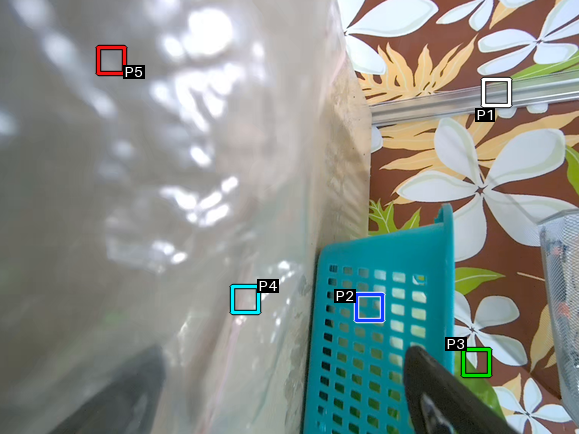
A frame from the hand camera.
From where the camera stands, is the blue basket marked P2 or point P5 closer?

Point P5

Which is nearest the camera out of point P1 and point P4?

Point P4

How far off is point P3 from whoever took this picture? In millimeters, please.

445 millimeters

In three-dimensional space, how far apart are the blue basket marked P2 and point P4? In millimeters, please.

102 millimeters

